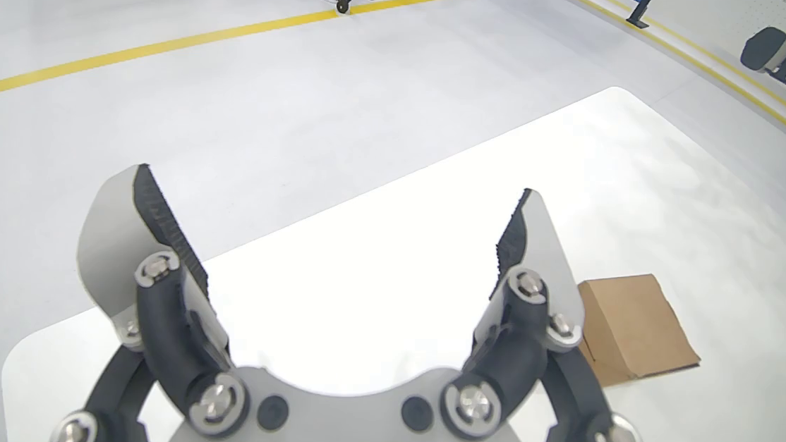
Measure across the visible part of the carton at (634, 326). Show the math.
Real span ≈ 8.3 cm
Opposite edges: (624, 277), (645, 377)
Apparent span = √((645 − 624)² + (377 − 277)²) = 102 px
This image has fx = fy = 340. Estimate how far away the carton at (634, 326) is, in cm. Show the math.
Distance = focal length × real span ÷ apparent span = 340 × 8.3 ÷ 102 = 27.7 cm
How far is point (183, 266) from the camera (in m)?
0.081
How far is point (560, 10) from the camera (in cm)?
247.3
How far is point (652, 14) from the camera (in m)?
2.503
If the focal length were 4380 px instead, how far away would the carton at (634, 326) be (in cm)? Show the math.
Distance = focal length × real span ÷ apparent span = 4380 × 8.3 ÷ 102 = 356.4 cm
